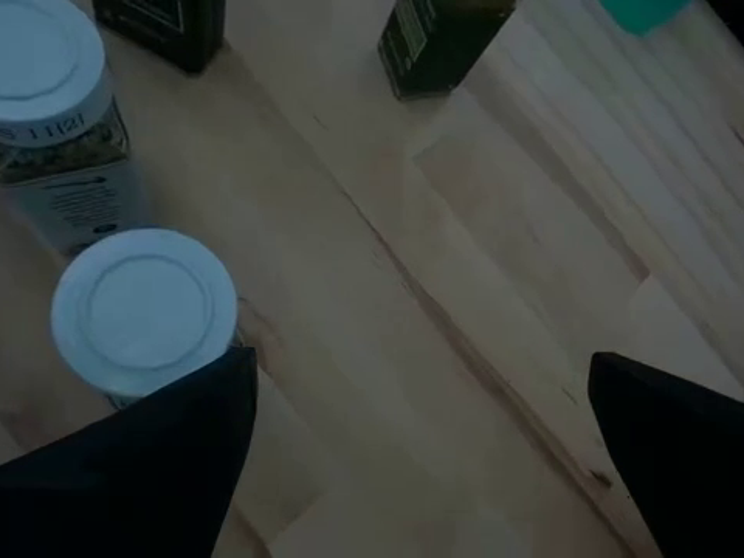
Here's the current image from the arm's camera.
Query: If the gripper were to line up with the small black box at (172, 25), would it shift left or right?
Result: My answer: left.
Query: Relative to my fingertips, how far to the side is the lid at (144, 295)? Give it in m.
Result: 0.07 m left to line up with the lid at (144, 295).
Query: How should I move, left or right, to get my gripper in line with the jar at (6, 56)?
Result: Left for the jar at (6, 56).
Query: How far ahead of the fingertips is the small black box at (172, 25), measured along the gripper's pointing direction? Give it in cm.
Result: It's 17 cm.
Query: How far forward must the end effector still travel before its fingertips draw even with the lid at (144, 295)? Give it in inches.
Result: 1 in ahead.
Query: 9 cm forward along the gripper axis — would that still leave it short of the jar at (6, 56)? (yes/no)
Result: No.
